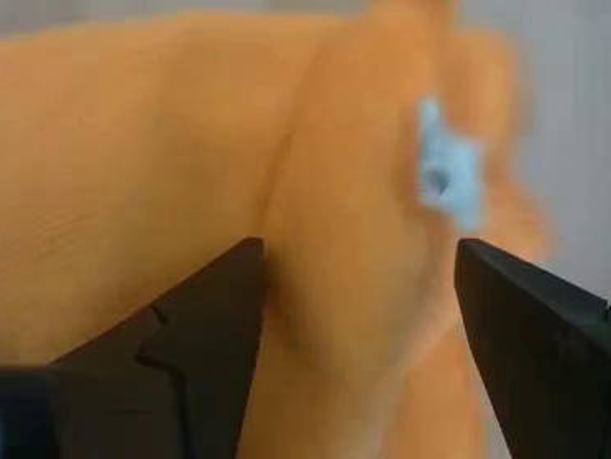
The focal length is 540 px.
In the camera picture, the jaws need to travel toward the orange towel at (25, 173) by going up.
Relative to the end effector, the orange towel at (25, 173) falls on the left.
